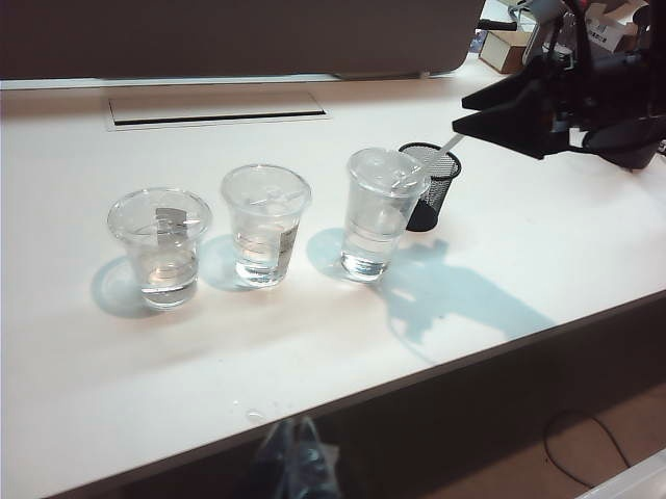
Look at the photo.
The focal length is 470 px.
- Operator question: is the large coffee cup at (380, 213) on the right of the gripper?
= yes
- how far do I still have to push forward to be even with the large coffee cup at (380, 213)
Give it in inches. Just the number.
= 16.4
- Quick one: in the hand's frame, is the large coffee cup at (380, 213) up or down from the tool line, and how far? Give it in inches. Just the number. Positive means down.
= 5.5
